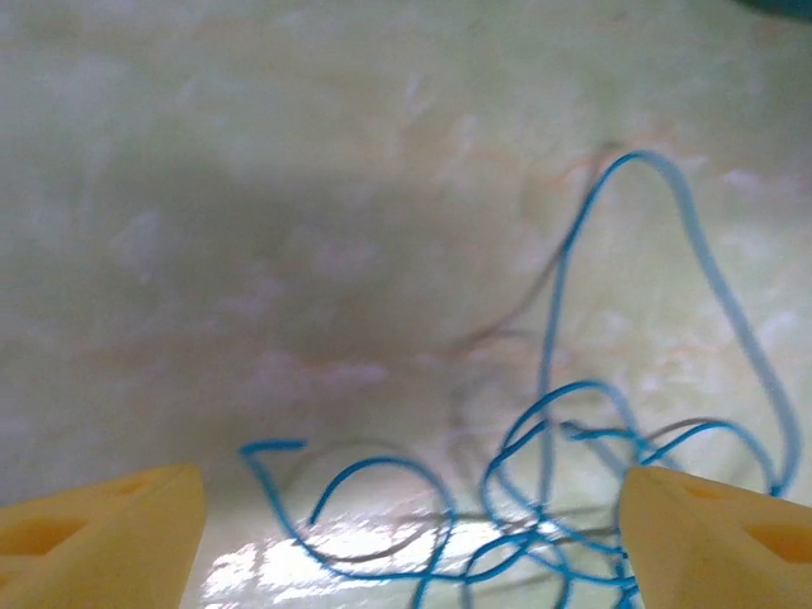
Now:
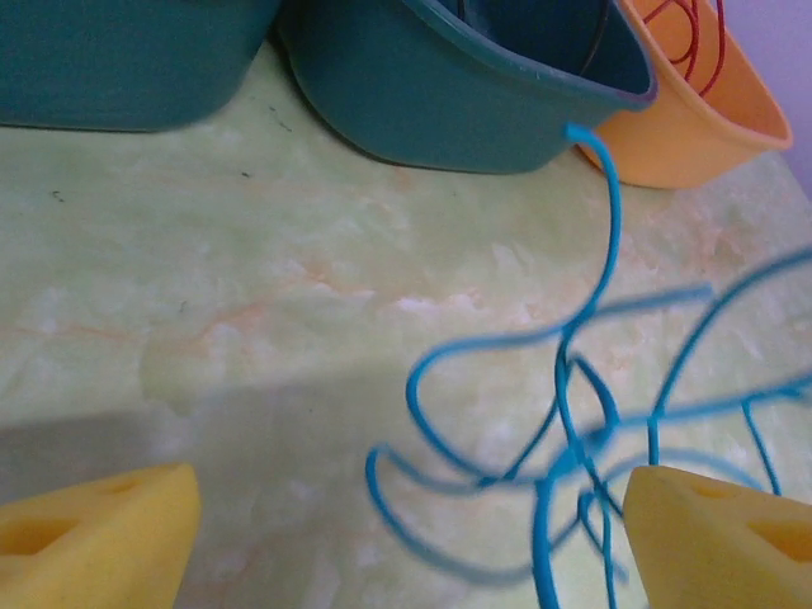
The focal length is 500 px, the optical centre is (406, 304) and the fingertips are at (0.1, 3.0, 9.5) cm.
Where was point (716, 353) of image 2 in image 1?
out of view
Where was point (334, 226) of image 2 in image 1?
[688, 83]
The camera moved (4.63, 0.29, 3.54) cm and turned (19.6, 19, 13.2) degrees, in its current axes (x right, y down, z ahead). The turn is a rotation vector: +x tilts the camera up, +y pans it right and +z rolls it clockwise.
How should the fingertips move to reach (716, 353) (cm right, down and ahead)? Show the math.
Same point in image 1: out of view, so can't triangulate
Estimated depth ≈ 27.8 cm
Right of the camera ≈ 17.4 cm
Down from the camera ≈ 2.8 cm
From the fingertips = (right, down, depth) − fingertips = (17.4, 2.8, 27.8) − (0.1, 3.0, 9.5) = (17.3, -0.2, 18.3) cm
Between the fingers? no
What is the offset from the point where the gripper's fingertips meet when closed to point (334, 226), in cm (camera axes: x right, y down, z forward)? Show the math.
Same point in image 1: (688, 83)
Lens distortion: small
Without the rotation = (688, 83) rotated by (-19.6, -19, -13.2) degrees = (455, 249)
Disparity in x = 455 − 334 = 121 px
Pixels from centre = 455 − 406 = 49 px
Depth = (focal length × move right − pixels from centre × move ahead) ÷ disparity = (500 × 4.63 − 49 × 3.54) ÷ 121 = (2315 − 173.46) ÷ 121 = 2141.54 ÷ 121 = 17.7 cm
Right of the camera = (x − centre x) × depth ÷ focal length = (334 − 406) × 17.7 ÷ 500 = -2.5 cm
Down from the camera = (y − centre y) × depth ÷ focal length = (226 − 304) × 17.7 ÷ 500 = -2.8 cm
From the fingertips = (right, down, depth) − fingertips = (-2.5, -2.8, 17.7) − (0.1, 3.0, 9.5) = (-2.6, -5.8, 8.2) cm
Between the fingers? no
